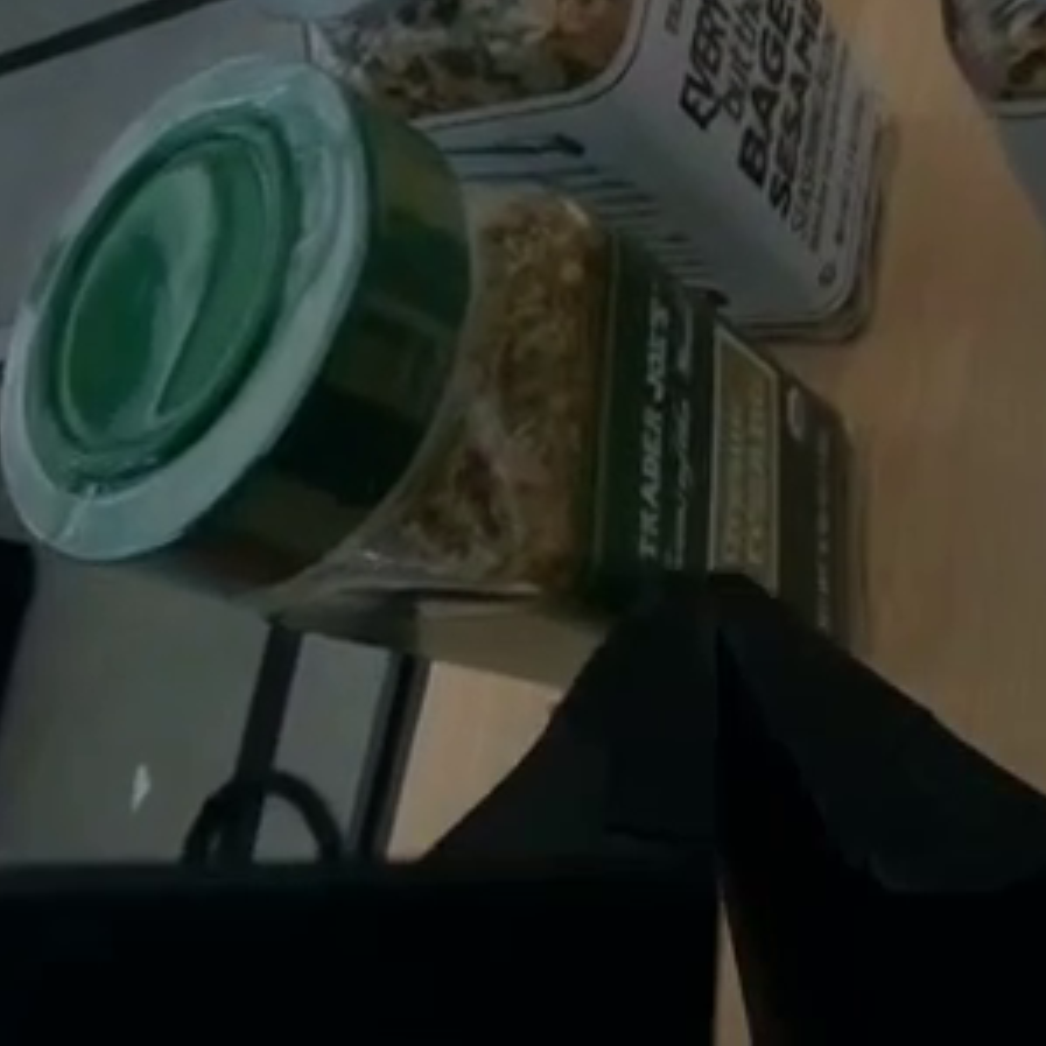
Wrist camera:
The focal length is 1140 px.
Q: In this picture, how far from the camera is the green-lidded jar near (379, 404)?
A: It's 89 mm away.
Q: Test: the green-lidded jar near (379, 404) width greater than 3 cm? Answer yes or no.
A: Yes
